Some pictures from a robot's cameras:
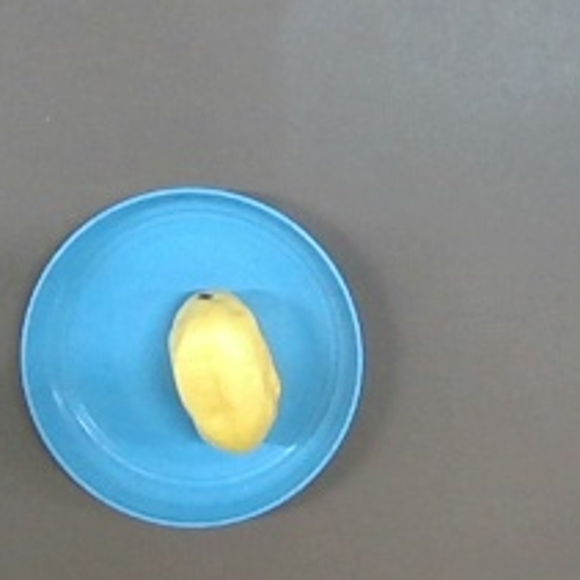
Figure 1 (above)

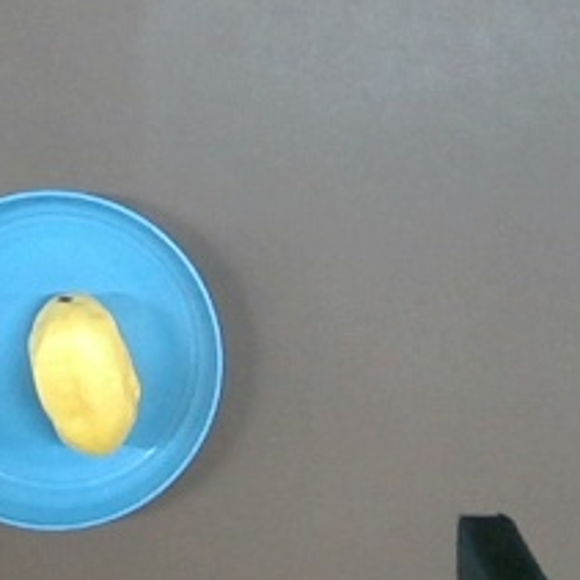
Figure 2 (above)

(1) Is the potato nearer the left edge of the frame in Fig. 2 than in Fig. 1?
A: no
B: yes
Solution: B: yes
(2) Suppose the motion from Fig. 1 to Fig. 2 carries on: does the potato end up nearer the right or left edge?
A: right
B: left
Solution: B: left
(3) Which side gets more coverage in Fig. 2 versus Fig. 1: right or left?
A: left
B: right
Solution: B: right
